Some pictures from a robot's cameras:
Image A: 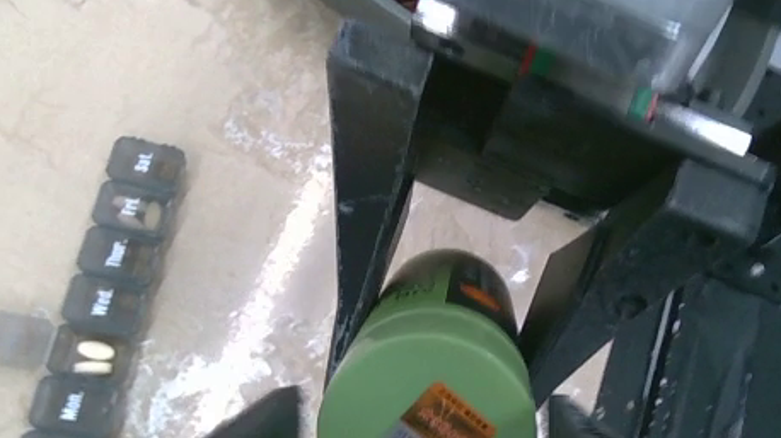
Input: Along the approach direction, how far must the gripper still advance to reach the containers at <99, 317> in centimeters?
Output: 15.0
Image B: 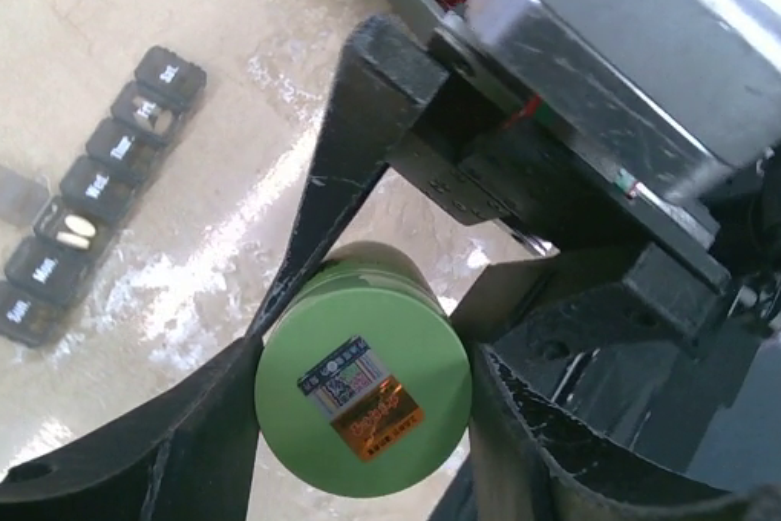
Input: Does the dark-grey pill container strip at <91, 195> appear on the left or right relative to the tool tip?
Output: left
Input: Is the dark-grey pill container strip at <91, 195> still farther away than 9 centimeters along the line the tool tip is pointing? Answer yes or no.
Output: Yes.
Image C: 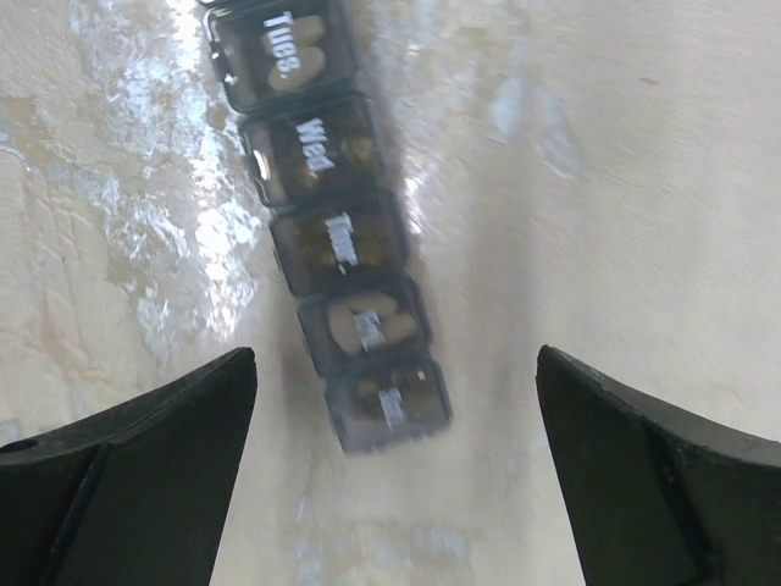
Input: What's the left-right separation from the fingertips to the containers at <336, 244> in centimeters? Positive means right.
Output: -1.8
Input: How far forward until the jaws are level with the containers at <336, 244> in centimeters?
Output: 2.4
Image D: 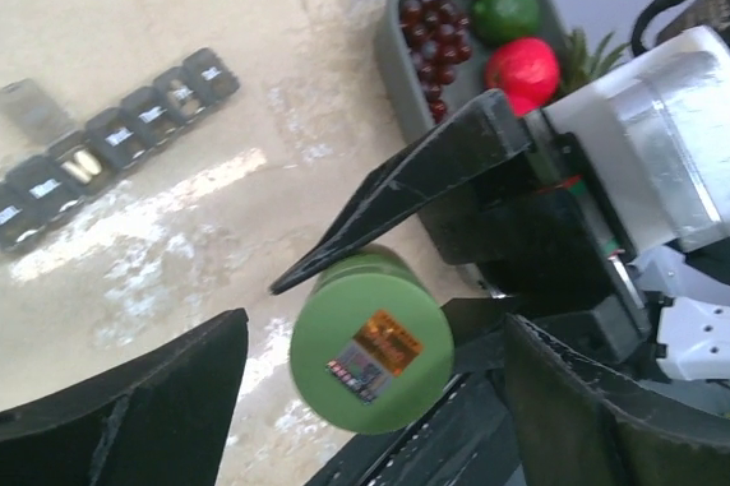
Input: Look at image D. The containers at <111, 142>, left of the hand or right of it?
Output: left
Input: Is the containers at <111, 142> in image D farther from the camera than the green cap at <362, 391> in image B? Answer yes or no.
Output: Yes.
